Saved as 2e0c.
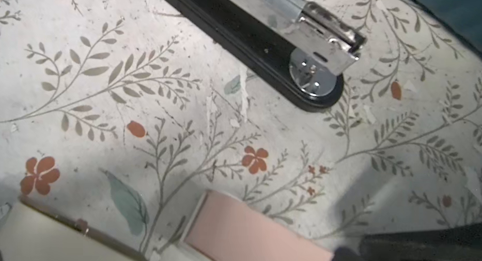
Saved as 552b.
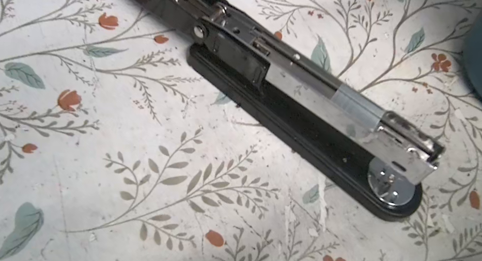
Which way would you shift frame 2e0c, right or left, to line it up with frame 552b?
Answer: right
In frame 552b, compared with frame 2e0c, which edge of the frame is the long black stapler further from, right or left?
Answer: left
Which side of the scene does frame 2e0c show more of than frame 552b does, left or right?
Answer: right
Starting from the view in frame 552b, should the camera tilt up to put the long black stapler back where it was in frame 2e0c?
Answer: no
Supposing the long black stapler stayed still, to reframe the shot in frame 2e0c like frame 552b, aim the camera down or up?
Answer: up
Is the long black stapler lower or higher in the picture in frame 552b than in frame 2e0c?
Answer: lower
